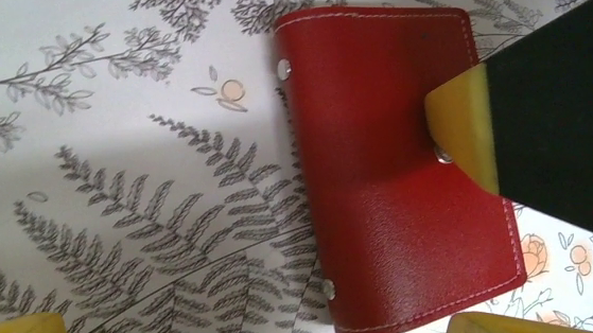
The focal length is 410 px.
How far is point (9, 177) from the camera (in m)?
0.118
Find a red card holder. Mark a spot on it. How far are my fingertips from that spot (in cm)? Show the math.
Where the fingertips would meet: pixel (272, 329), depth ≈ 9.4 cm
Red card holder: pixel (417, 246), depth ≈ 13.6 cm
Ahead = object depth − fingertip depth = 13.6 − 9.4 = 4.2 cm
Right of the fingertips ≈ 4.9 cm
Down from the fingertips ≈ -1.2 cm
Straight-line distance = √(ahead² + right² + down²) = √(4.2² + 4.9² + (-1.2)²) = 6.6 cm
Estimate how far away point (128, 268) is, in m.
0.125
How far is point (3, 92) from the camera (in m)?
0.120
